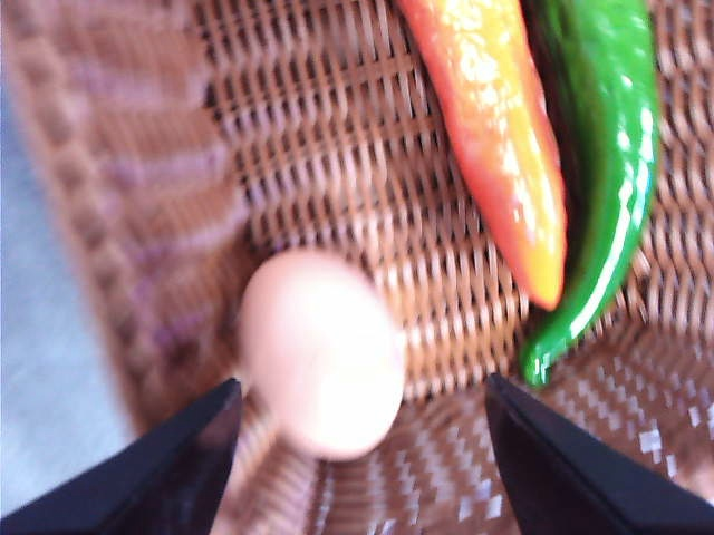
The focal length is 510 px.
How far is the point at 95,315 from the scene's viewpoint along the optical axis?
11.0 centimetres

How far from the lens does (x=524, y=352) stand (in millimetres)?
184

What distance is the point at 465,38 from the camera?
0.136m

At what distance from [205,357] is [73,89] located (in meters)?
0.069

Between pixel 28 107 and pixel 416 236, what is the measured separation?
0.367 ft

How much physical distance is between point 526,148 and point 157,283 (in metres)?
0.106

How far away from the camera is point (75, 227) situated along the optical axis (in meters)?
0.107

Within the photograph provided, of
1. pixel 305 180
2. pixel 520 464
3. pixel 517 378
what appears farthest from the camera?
pixel 517 378

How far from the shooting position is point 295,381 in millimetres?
140

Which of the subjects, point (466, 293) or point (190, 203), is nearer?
point (190, 203)

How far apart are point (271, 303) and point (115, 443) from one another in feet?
0.293

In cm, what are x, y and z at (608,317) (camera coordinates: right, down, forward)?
(9.0, 1.9, 19.4)

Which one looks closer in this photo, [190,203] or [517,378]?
[190,203]

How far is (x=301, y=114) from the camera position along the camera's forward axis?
162 millimetres

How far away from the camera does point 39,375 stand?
0.172 m

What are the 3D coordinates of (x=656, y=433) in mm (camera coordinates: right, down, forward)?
(86, 50, 153)

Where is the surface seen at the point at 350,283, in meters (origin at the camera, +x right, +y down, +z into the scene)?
(-0.006, 0.005, 0.152)

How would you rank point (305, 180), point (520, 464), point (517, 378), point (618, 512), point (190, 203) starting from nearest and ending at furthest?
1. point (618, 512)
2. point (520, 464)
3. point (190, 203)
4. point (305, 180)
5. point (517, 378)

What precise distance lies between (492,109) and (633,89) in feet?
0.136

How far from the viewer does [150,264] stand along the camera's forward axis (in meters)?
0.119

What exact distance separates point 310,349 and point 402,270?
48mm

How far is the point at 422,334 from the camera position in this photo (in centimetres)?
18.0

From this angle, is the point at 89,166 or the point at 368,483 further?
the point at 368,483
